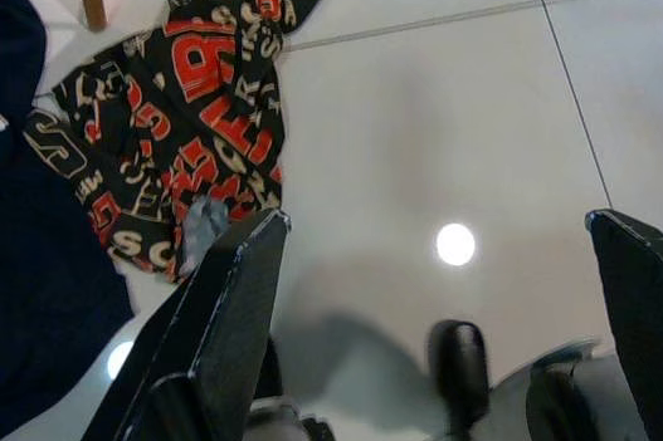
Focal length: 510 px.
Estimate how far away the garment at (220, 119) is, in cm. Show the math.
True size: about 24.0 cm
Endpoints: (144, 33), (279, 185)
Size in the image = sqrt((279 - 144)^2 + (185 - 33)^2) = 203 px
Depth = focal length * true size / size in the image = 510 * 24.0 / 203 = 60.3 cm
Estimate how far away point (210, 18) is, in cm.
62.3
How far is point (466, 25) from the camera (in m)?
0.81
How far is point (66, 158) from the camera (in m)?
0.59
